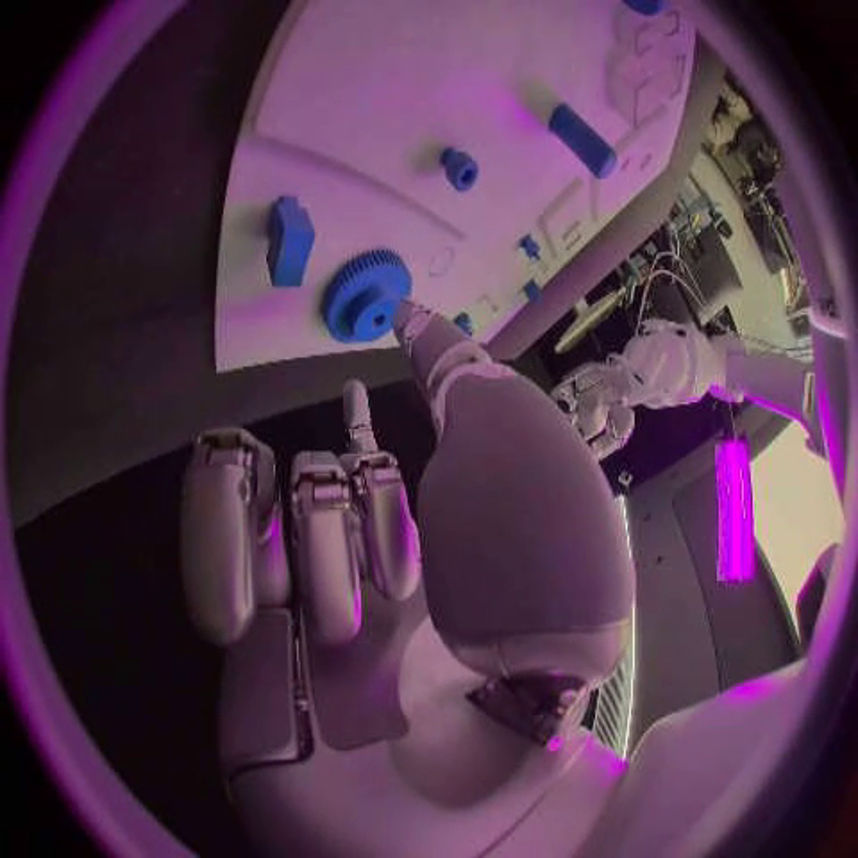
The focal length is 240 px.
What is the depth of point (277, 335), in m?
0.126
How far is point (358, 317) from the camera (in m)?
0.124
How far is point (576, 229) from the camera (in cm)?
19.6
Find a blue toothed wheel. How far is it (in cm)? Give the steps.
Pixel: (361, 299)
Edge pixels: (342, 340), (390, 250)
Size in the image = sqrt((390 - 342)**2 + (340 - 250)**2) = 102 px
Actual size ~ 5.3 cm
Distance from the camera = focal length * actual size / size in the image = 240 * 5.3 / 102 = 12.5 cm
